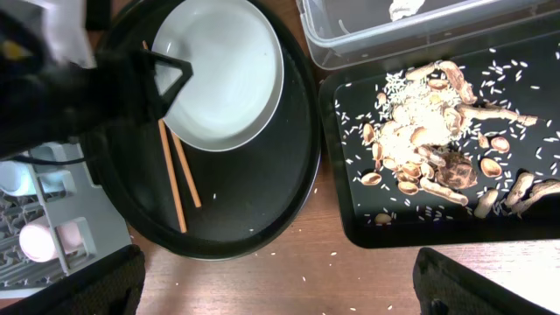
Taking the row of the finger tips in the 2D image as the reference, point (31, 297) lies below it.
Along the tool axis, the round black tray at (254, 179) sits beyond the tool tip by 25.3 centimetres.
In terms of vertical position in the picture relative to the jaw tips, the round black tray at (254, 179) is further up.
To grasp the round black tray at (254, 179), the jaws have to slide left.
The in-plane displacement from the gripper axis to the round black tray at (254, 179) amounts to 3.2 centimetres left and 11.0 centimetres down.
